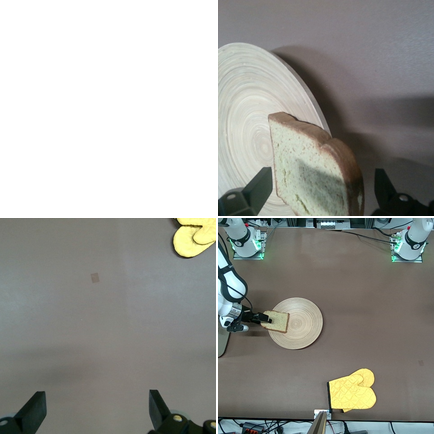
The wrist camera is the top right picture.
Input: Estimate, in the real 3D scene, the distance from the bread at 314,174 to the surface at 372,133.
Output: 7.3cm
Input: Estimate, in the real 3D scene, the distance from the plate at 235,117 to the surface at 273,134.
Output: 12.5cm
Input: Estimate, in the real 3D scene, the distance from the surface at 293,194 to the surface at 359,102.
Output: 12.9cm
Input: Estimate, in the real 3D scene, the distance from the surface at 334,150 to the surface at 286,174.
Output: 9.5cm
